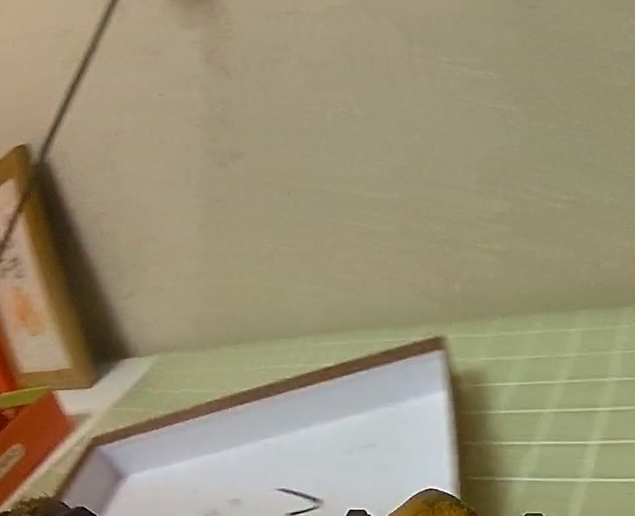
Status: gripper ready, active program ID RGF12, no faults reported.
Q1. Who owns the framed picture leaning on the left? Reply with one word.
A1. Unknown

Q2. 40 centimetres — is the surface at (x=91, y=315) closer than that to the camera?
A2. No.

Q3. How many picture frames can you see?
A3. I can see one picture frame.

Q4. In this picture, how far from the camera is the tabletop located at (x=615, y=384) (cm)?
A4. Roughly 38.0 centimetres.

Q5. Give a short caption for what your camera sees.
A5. Open box on a green checked surface

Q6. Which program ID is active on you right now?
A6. RGF12

